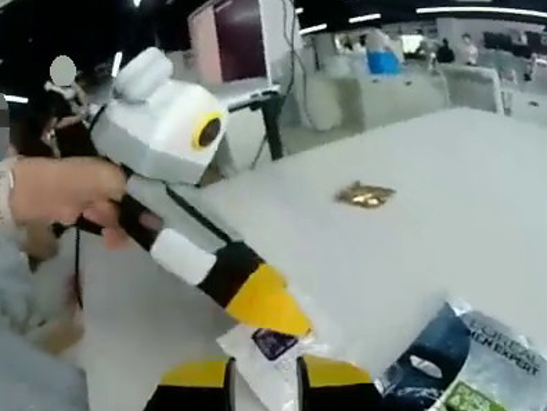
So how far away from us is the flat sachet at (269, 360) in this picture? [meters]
Roughly 0.16 m.
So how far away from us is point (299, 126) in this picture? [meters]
Roughly 3.88 m.
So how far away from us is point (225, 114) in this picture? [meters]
Roughly 0.19 m.
